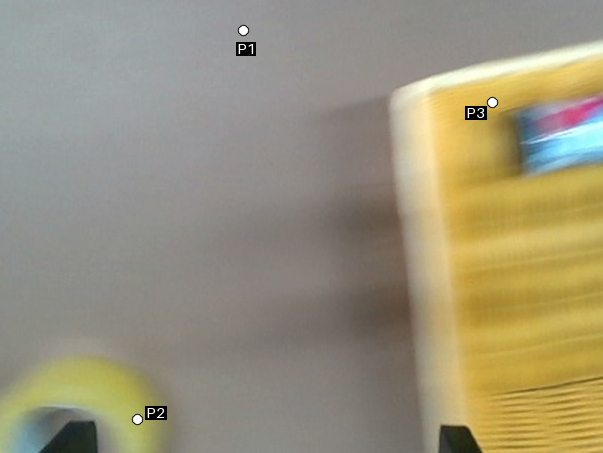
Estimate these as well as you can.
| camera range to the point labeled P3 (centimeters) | 38 |
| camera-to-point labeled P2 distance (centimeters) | 42 |
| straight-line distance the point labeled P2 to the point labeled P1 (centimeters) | 29 |
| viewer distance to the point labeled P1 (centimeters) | 40 |
